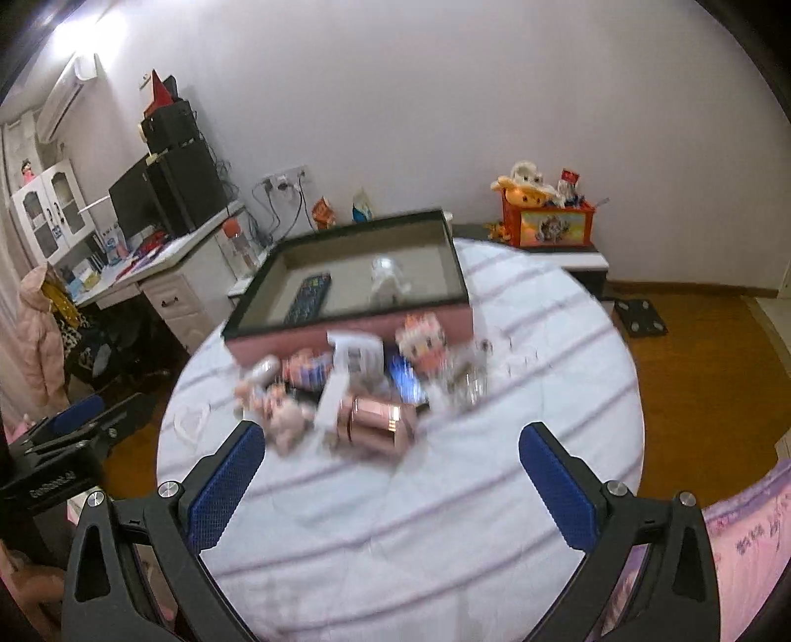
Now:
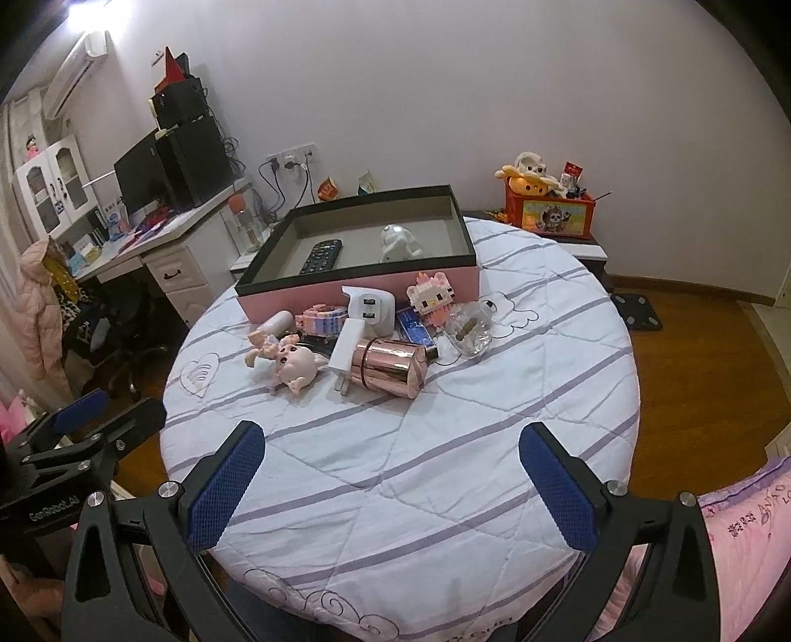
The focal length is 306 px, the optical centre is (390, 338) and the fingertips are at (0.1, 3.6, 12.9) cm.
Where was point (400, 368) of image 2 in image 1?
[386, 429]
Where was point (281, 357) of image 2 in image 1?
[267, 413]
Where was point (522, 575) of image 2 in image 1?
[511, 629]
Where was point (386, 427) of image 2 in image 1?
[375, 485]
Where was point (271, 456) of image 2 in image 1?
[262, 512]
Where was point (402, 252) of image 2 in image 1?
[391, 289]
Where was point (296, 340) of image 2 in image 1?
[283, 391]
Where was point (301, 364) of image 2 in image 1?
[287, 421]
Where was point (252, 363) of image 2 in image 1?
[241, 415]
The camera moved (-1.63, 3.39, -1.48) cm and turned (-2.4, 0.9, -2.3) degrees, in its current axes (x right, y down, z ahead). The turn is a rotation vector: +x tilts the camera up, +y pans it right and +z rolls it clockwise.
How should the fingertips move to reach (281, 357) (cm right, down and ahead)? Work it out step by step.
Same point in image 1: (267, 413)
Lens distortion: too large to triangulate
Depth by eye ≈ 27.3 cm
Right of the camera ≈ -10.2 cm
Down from the camera ≈ 1.8 cm
From the fingertips = (right, down, depth) - fingertips = (-10.2, 1.8, 27.3) - (0.1, 3.6, 12.9) = (-10.3, -1.8, 14.4) cm
Is that point where the fingertips would close? no
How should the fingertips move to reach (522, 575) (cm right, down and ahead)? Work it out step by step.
Same point in image 1: (511, 629)
Lens distortion: too large to triangulate
Depth by eye ≈ 13.8 cm
Right of the camera ≈ 8.5 cm
Down from the camera ≈ 15.2 cm
From the fingertips = (right, down, depth) - fingertips = (8.5, 15.2, 13.8) - (0.1, 3.6, 12.9) = (8.4, 11.6, 0.9) cm
Is that point where the fingertips would close? no
